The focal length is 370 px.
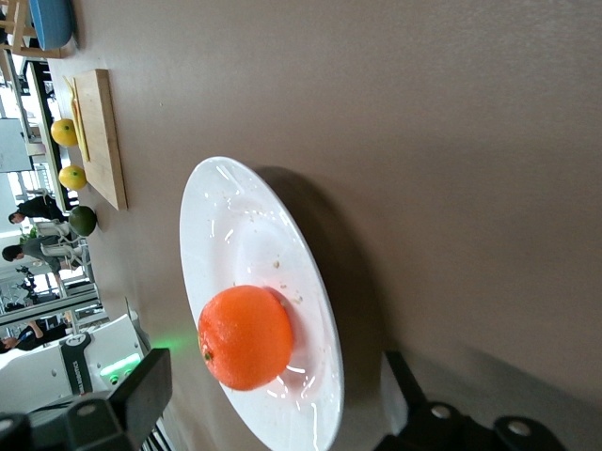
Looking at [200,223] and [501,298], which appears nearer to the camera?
[501,298]

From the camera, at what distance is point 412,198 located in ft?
0.558

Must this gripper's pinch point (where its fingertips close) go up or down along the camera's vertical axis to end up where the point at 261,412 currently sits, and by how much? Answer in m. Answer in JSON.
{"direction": "down", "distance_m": 0.090}

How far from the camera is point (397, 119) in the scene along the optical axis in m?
0.168

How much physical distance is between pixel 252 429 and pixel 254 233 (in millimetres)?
160

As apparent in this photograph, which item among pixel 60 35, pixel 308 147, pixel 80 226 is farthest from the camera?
pixel 80 226

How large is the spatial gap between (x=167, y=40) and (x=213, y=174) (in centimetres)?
19.3

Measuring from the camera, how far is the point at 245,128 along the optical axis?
27.6 centimetres

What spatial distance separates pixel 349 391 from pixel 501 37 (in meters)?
0.208

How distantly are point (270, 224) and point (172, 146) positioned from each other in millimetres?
216

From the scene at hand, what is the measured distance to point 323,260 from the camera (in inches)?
9.13

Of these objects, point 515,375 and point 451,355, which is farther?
point 451,355

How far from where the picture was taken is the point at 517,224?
0.135m

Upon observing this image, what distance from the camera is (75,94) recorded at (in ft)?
2.501

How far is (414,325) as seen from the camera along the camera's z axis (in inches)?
7.22

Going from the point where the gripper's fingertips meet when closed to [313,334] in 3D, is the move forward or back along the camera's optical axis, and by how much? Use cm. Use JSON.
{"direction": "forward", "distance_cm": 8.0}

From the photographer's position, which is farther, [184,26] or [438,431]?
[184,26]

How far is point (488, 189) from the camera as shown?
0.141 meters

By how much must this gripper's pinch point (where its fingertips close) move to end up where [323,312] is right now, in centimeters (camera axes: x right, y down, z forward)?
(2.1, -1.6, 2.4)

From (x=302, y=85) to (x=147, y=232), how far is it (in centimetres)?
44.8

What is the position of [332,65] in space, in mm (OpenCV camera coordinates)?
(15, -86, 193)

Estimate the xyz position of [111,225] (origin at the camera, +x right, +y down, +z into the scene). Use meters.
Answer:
(-0.440, -0.003, 0.829)

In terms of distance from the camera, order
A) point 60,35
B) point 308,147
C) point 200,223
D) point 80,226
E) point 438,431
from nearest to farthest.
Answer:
point 438,431 → point 308,147 → point 200,223 → point 60,35 → point 80,226

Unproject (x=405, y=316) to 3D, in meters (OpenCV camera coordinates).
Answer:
(0.053, 0.046, 0.187)

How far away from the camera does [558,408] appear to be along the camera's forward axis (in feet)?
0.446

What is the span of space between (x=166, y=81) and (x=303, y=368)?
32.2 cm

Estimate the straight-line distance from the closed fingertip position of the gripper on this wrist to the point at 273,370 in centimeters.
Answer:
9.1
